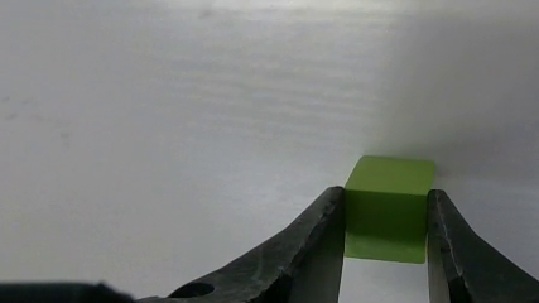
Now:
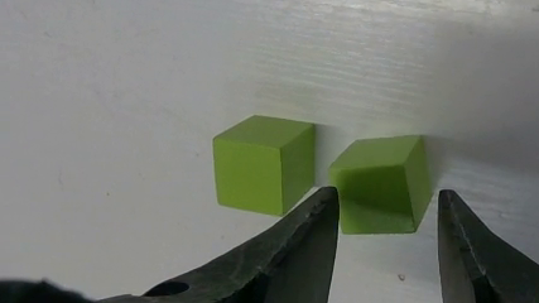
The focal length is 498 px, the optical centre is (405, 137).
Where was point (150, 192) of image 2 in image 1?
out of view
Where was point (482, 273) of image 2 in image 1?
on the gripper
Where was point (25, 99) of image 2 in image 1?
out of view
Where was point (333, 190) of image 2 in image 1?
on the gripper
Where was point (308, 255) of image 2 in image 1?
on the gripper
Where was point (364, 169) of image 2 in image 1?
moved
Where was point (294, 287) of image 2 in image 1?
on the gripper
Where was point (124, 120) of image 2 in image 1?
out of view
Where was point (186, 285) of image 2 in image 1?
on the gripper
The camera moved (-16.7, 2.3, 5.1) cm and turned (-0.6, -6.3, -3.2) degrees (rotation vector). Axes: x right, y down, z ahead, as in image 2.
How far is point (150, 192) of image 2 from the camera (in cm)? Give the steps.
Match in image 1: out of view, so can't triangulate
Depth by eye ≈ 20.8 cm
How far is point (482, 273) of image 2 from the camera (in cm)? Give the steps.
Match in image 1: it moves with the camera, so can't triangulate
Depth by eye ≈ 8.5 cm
